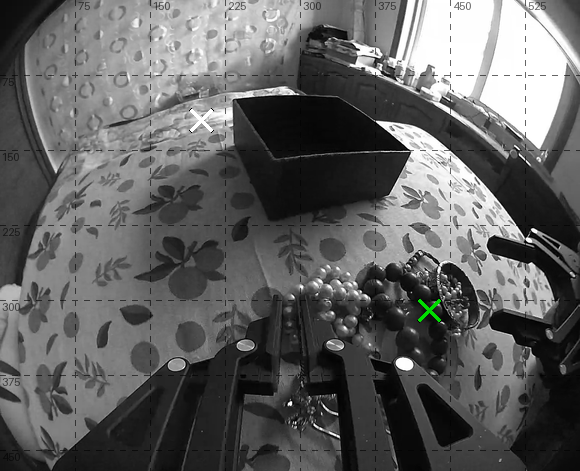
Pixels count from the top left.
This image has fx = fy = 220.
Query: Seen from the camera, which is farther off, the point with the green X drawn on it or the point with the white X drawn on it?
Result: The point with the white X drawn on it
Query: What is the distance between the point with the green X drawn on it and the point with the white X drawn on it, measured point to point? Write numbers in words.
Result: Forty-four inches
